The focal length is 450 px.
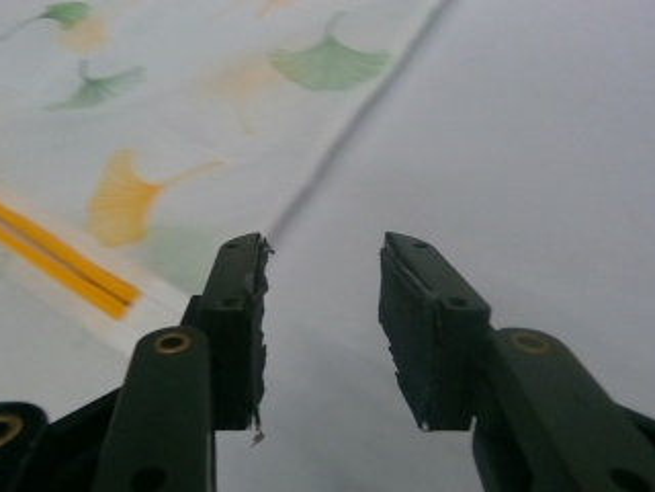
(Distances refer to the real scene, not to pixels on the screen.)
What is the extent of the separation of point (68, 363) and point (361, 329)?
0.102 metres

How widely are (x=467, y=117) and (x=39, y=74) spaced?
0.250 meters

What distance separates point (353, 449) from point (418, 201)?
0.293ft

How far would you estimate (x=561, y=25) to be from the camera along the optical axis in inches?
8.71

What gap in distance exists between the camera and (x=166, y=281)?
15.9 cm

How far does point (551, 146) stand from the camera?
178 millimetres

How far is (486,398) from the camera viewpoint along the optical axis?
0.230ft

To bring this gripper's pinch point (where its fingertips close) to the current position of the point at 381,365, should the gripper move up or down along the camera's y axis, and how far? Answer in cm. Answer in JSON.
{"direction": "down", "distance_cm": 3.0}

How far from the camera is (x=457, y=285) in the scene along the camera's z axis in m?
0.079

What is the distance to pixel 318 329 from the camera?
0.478 ft

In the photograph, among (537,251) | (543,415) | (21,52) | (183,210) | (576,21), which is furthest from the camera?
(21,52)

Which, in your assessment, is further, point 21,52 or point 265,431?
point 21,52

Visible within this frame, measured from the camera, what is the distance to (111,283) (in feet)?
0.533

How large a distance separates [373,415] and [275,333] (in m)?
0.040

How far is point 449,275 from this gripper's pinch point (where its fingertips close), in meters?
0.038

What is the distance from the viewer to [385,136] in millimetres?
190

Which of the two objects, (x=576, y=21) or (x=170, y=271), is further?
(x=576, y=21)

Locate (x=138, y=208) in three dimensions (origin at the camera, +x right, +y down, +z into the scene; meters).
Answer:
(-0.081, -0.016, 0.183)

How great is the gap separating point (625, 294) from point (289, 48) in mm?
189

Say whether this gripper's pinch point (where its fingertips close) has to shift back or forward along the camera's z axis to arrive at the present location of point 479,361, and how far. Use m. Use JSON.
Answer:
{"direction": "back", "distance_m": 0.040}

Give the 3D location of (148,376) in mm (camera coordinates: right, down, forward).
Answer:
(-25, 18, 60)

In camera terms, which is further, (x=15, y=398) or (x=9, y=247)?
(x=9, y=247)

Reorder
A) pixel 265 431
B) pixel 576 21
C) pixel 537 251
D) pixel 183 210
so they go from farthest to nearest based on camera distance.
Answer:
pixel 576 21 → pixel 183 210 → pixel 537 251 → pixel 265 431

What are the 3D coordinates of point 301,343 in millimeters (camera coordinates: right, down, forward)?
(-8, 31, 143)

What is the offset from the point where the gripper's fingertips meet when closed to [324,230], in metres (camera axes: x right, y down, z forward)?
(0.000, -0.012, 0.054)

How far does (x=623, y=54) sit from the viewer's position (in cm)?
20.3

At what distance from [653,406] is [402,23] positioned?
0.200 m
